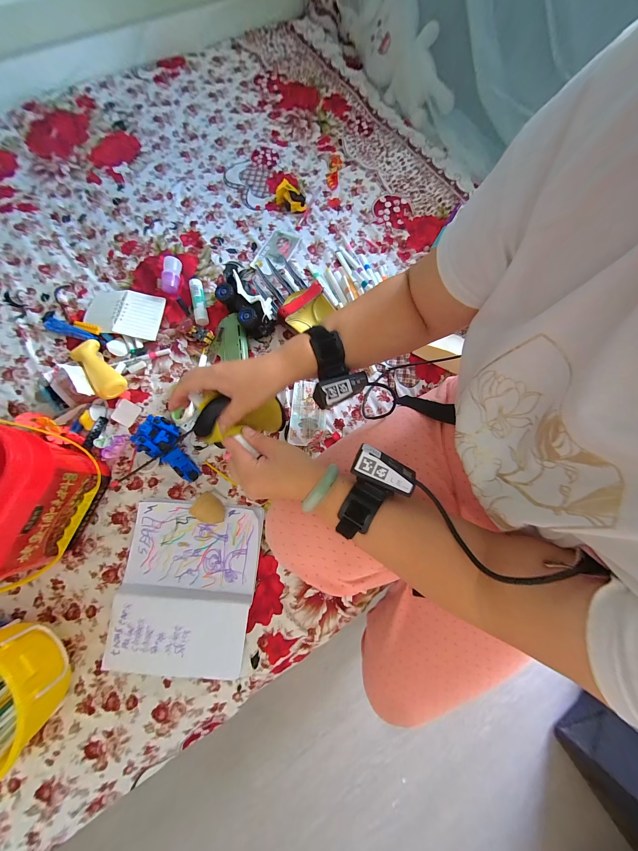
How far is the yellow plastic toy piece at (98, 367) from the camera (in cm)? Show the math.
Edges: (79, 344), (117, 398)
Actual span ≈ 12.2 cm
Apparent span = √((117 − 79)² + (398 − 344)²) = 66 px
Focal length ≈ 270 px
Depth = focal length × actual span ÷ apparent span = 270 × 12.2 ÷ 66 = 49.9 cm
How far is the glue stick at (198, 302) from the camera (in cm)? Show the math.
Edges: (194, 278), (203, 327)
Actual span ≈ 10.3 cm
Apparent span = √((203 − 194)² + (327 − 278)²) = 50 px
Depth = focal length × actual span ÷ apparent span = 270 × 10.3 ÷ 50 = 55.6 cm
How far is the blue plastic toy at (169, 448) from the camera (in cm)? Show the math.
Edges: (133, 433), (201, 473)
Actual span ≈ 13.8 cm
Apparent span = √((201 − 133)² + (473 − 433)²) = 79 px
Depth = focal length × actual span ÷ apparent span = 270 × 13.8 ÷ 79 = 47.2 cm
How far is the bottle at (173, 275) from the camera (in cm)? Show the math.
Edges: (173, 256), (169, 295)
Actual span ≈ 8.3 cm
Apparent span = √((173 − 169)² + (295 − 256)²) = 39 px
Depth = focal length × actual span ÷ apparent span = 270 × 8.3 ÷ 39 = 57.5 cm
